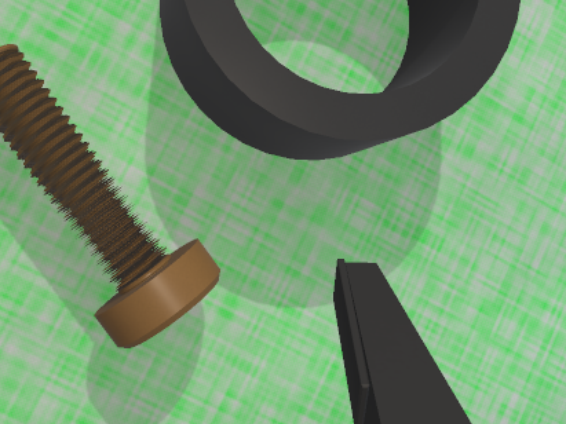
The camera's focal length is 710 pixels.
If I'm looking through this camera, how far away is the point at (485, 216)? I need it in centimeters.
About 26.0 cm.
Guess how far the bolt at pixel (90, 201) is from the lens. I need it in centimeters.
Its depth is about 19.8 cm.
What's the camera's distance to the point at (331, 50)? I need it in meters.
That's 0.248 m.
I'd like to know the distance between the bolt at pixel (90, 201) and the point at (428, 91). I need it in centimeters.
10.1 cm or so.
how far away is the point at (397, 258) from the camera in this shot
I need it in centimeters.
Maybe 25.1 cm.
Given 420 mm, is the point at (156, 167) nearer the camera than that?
yep
